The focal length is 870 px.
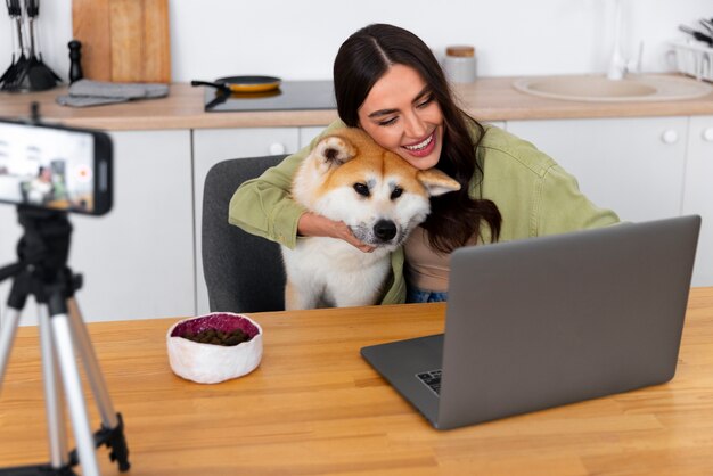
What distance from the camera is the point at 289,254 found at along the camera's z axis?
185 centimetres

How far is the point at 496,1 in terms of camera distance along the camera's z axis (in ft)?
10.1

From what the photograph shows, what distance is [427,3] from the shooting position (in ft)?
9.96

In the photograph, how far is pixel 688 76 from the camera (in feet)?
10.2

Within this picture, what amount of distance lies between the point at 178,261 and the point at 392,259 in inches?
39.2

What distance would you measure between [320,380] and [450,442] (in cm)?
24

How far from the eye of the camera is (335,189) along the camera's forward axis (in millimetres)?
1713

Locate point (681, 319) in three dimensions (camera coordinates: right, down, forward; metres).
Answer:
(0.44, 0.11, 1.19)

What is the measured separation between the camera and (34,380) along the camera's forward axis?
1.26 m

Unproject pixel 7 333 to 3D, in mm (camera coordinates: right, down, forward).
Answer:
(-350, 95, 875)

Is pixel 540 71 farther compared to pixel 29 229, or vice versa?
pixel 540 71

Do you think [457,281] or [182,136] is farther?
[182,136]

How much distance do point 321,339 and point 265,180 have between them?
1.76 feet

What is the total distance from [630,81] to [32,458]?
2514mm

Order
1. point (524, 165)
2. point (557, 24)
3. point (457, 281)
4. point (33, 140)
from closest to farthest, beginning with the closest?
point (33, 140), point (457, 281), point (524, 165), point (557, 24)

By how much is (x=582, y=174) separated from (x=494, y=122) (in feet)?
1.14

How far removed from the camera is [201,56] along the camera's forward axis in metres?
3.00

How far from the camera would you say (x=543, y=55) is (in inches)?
124

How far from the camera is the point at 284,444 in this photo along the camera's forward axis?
3.60ft

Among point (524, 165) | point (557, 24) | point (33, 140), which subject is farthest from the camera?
point (557, 24)

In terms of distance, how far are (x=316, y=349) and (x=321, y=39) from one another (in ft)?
6.12

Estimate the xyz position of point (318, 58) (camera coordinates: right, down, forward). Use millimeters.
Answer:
(-133, -626, 3051)
